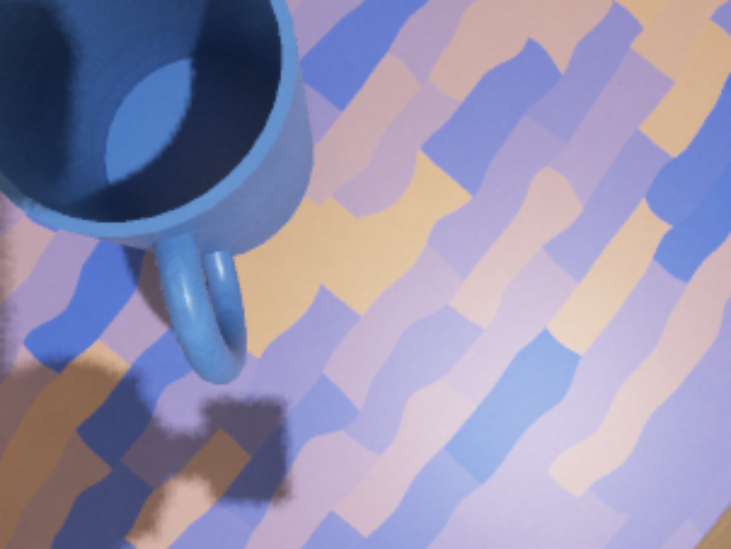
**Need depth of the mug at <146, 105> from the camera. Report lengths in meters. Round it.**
Roughly 0.26m.

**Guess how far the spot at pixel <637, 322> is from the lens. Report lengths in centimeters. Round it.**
Somewhere near 27cm.

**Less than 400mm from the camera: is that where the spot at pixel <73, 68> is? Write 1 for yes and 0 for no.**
1

